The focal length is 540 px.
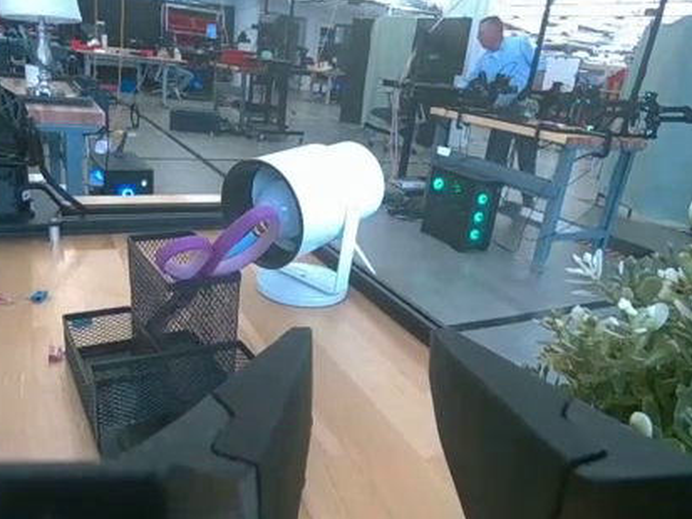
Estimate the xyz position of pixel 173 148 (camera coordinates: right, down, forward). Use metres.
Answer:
(-1.350, -0.869, 4.186)

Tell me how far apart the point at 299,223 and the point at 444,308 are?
2.371 metres

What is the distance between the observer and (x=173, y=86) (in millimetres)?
4395

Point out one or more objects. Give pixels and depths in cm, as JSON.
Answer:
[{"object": "person", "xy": [505, 57], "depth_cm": 362.1}]

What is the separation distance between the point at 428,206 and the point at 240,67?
6.346 ft

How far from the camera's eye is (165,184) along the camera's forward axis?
352.7cm

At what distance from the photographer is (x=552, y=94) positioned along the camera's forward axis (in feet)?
10.396

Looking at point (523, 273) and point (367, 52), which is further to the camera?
point (367, 52)

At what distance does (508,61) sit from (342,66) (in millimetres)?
1407

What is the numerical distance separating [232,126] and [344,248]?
423.3cm

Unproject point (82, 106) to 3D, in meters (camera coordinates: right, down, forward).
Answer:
(-0.913, -0.532, 1.841)

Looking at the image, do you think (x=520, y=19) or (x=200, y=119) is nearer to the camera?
(x=520, y=19)

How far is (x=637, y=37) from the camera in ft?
11.044

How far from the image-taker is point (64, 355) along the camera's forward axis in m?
0.430

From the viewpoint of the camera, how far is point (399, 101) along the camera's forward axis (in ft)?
14.013

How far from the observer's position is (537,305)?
3.036m

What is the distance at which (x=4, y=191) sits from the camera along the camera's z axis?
2.080ft

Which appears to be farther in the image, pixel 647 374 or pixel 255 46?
pixel 255 46
